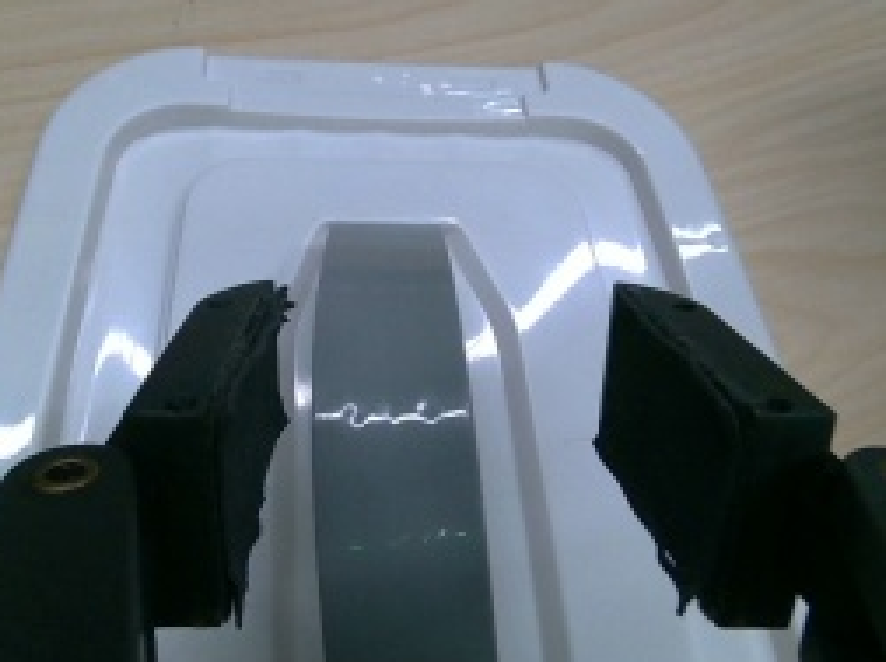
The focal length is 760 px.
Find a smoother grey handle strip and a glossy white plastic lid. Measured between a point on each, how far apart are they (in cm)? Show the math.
Smoother grey handle strip: pixel (400, 502), depth: about 10.8 cm
Glossy white plastic lid: pixel (215, 155), depth: about 19.4 cm
Difference across the image: about 8.0 cm
Depth difference = 19.4 - 10.8 = 8.6 cm
Distance = sqrt(difference across the image^2 + depth difference^2) = sqrt(8.0^2 + 8.6^2) = 11.7 cm
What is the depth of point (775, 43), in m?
0.247
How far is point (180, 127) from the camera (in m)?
0.195
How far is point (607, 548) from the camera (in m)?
0.154
